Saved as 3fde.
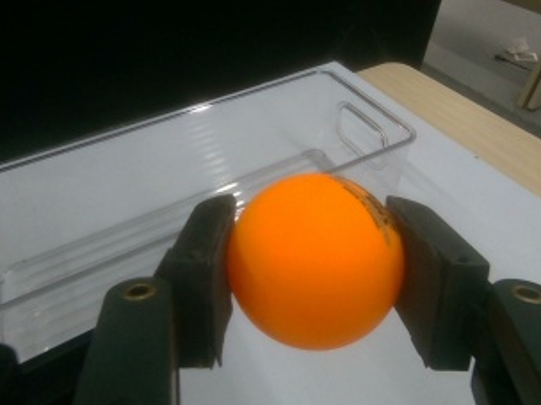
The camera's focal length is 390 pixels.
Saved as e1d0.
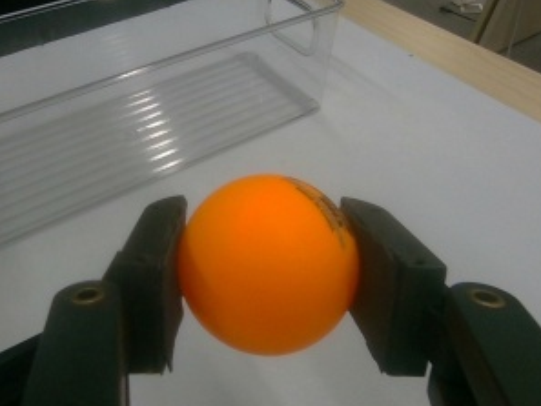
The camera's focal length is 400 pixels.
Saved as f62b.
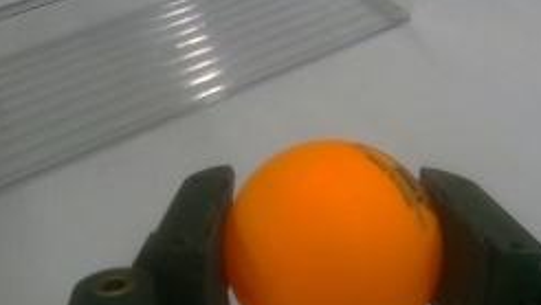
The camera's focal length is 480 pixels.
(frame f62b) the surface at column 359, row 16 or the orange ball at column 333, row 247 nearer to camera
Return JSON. {"answer": "orange ball at column 333, row 247"}
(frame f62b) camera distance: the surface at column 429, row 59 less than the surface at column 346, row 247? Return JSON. {"answer": false}
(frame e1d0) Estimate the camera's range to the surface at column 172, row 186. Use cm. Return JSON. {"answer_cm": 22.9}
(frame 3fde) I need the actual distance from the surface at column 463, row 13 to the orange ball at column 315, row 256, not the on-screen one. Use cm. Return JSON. {"answer_cm": 267.6}
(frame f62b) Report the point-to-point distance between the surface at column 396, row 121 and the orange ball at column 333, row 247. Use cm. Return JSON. {"answer_cm": 16.0}
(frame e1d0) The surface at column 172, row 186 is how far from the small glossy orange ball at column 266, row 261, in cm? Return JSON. {"answer_cm": 17.4}
